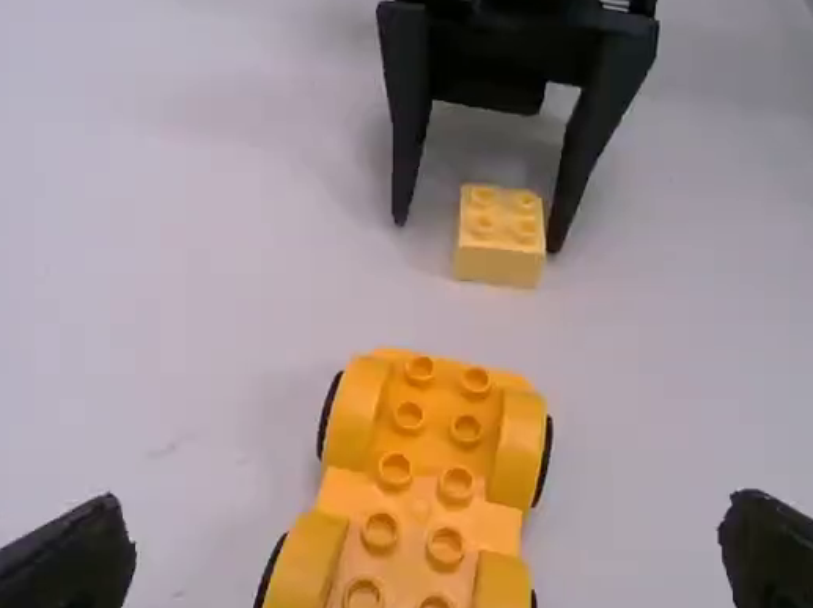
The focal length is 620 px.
If you ran a tape measure from the lens to each object, which of the square yellow block located at (500, 223) or the paler yellow block located at (400, 580) would give the larger reading?
the square yellow block
Plotting raw top-origin pixel (x, y) centers on a standard y-up chart, which point sits nearer the chart's top, the paler yellow block located at (400, 580) or the square yellow block located at (500, 223)?
the paler yellow block
After mirroring the image left-to-right, which would appear higher, the paler yellow block located at (400, 580) or the square yellow block located at (500, 223)?
the square yellow block
